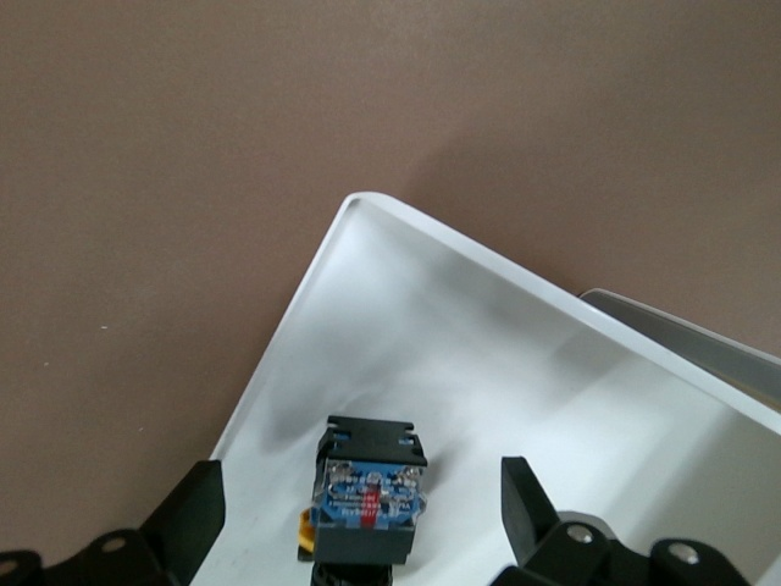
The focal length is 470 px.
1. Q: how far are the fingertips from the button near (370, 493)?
13 mm
